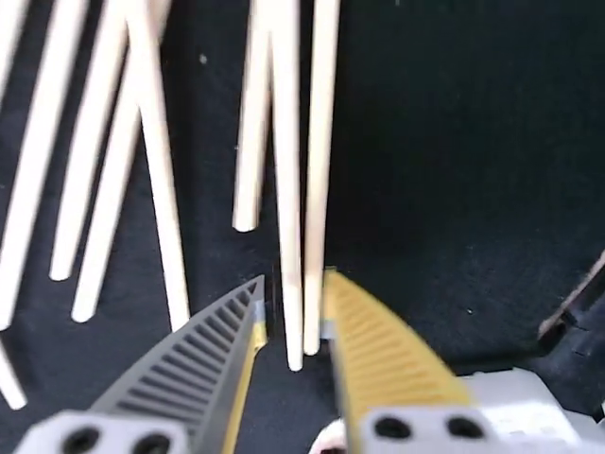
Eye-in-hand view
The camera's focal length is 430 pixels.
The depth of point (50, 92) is eleven centimetres.
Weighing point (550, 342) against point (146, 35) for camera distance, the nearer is point (146, 35).
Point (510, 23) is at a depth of eleven centimetres.
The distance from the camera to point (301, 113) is twelve centimetres.
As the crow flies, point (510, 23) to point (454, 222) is six centimetres.
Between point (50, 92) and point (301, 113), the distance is seven centimetres.
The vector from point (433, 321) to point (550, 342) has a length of four centimetres.
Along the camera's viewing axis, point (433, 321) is fifteen centimetres out.
